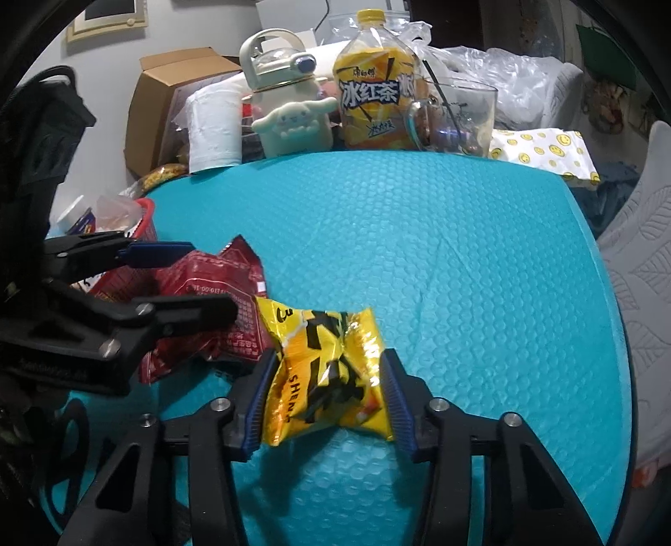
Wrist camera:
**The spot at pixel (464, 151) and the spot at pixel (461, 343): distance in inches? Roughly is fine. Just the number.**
9

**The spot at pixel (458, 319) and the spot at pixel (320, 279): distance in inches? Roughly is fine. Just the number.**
4

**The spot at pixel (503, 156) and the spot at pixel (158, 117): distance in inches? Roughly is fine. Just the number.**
21

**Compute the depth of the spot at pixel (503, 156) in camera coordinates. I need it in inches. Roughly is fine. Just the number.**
9

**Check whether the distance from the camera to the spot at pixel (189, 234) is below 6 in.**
No

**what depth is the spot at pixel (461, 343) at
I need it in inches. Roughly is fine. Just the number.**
5

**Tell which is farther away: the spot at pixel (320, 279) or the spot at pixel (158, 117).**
spot at pixel (158, 117)

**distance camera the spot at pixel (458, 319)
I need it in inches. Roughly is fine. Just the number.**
5

